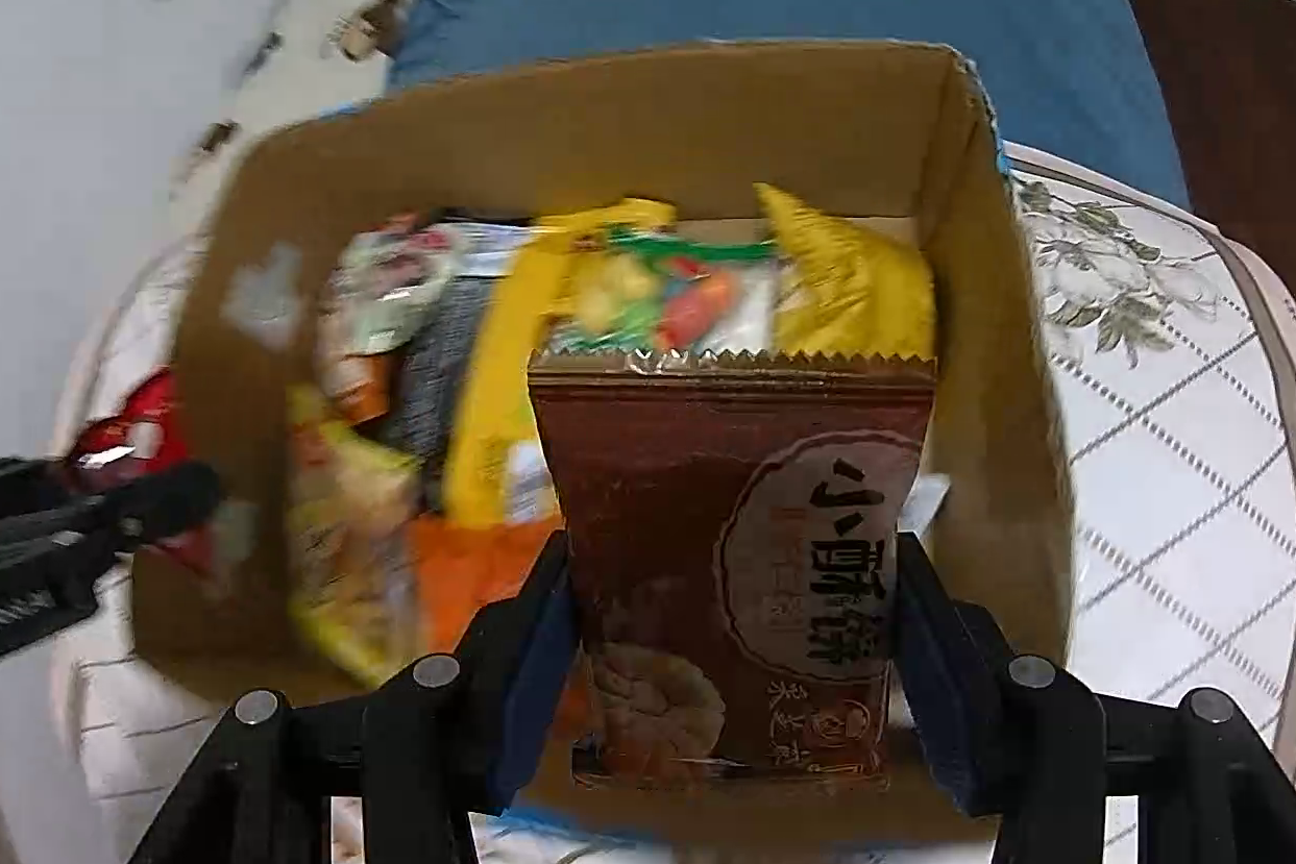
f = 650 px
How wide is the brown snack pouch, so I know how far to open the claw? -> 5.2 centimetres
